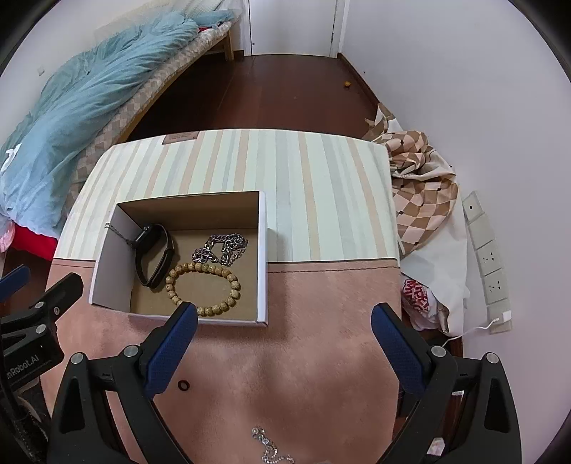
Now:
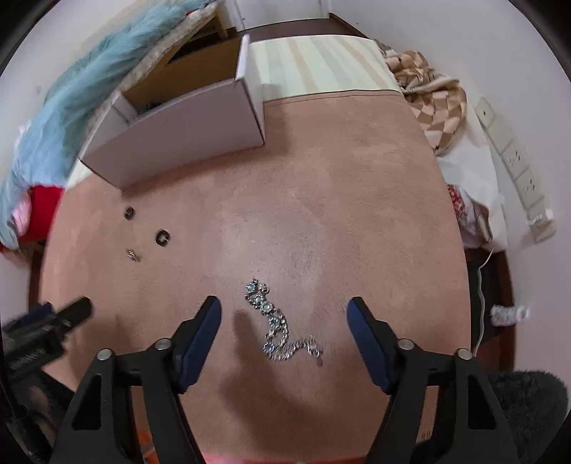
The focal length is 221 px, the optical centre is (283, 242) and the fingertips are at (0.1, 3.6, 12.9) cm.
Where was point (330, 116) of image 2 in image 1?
[326, 300]
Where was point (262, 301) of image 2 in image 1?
[263, 438]
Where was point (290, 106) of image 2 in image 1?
[293, 277]
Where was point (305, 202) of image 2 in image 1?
[295, 384]
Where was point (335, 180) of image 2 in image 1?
[319, 369]
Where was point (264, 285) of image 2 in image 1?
[264, 430]
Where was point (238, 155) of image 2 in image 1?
[245, 331]
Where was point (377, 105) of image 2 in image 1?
[369, 285]
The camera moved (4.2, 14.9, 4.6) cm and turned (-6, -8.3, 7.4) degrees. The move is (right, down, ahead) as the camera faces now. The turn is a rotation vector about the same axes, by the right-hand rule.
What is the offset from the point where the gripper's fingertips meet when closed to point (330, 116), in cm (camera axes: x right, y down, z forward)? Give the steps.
Same point in image 1: (326, 300)
Lens distortion: too large to triangulate
Depth by eye ≈ 17.9 cm
Right of the camera ≈ 4.4 cm
Down from the camera ≈ -11.9 cm
Offset = (right, down, depth) - fingertips = (4.4, -11.9, 17.9) - (0.1, 3.6, 12.9) = (4.3, -15.5, 5.0) cm
Would closing now pinch that exact spot? no
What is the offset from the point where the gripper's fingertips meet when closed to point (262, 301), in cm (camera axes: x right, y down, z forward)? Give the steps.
Same point in image 1: (263, 438)
Lens distortion: too large to triangulate
Depth by eye ≈ 13.6 cm
Right of the camera = (x - centre x) · depth / focal length = (262 - 283) · 13.6 / 221 = -1.3 cm
Down from the camera = (y - centre y) · depth / focal length = (301 - 242) · 13.6 / 221 = 3.6 cm
Offset = (right, down, depth) - fingertips = (-1.3, 3.6, 13.6) - (0.1, 3.6, 12.9) = (-1.4, 0.0, 0.7) cm
Would closing now pinch that exact spot? maybe
